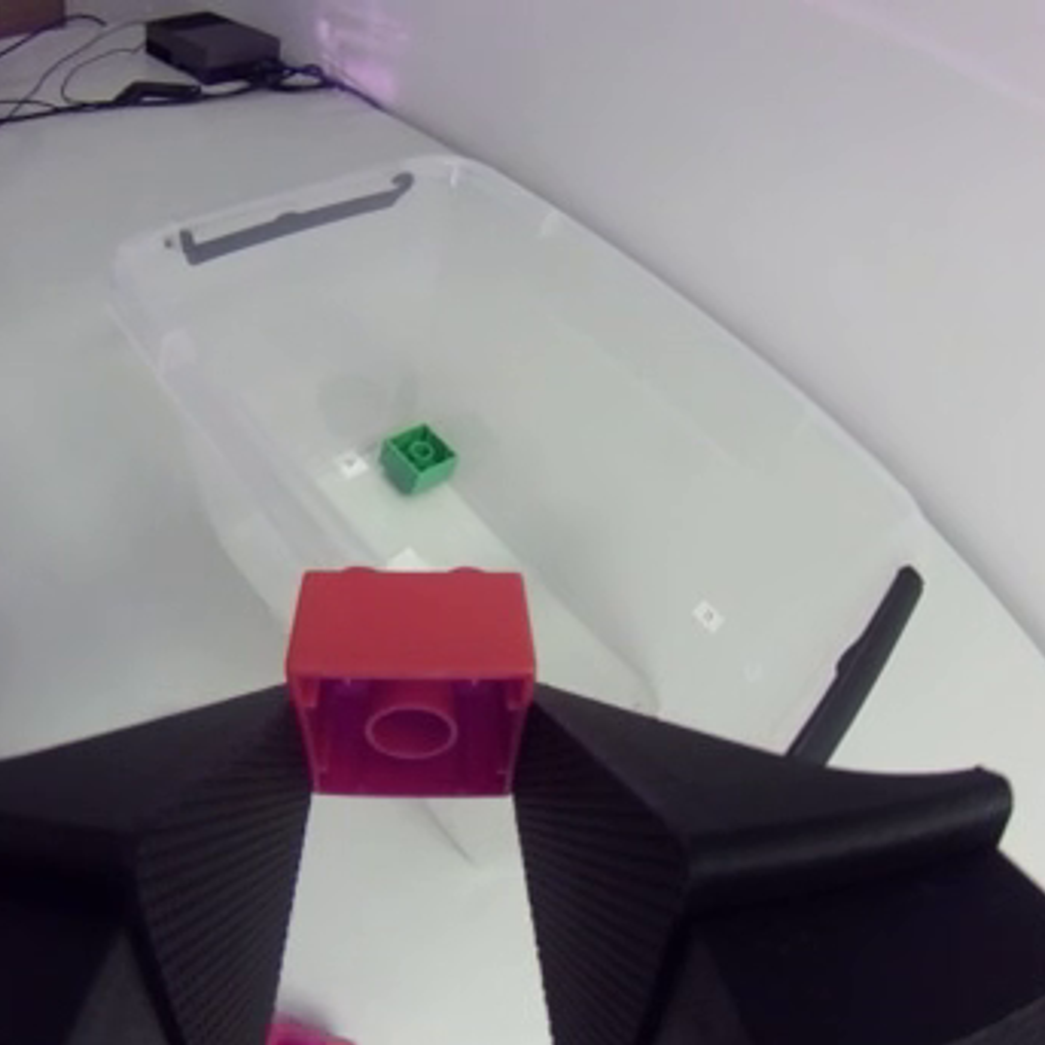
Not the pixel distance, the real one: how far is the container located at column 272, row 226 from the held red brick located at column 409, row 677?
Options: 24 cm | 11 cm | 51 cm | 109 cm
24 cm
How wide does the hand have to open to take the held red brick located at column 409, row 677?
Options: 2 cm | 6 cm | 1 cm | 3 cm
3 cm
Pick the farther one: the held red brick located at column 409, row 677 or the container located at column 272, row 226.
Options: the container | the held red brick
the container
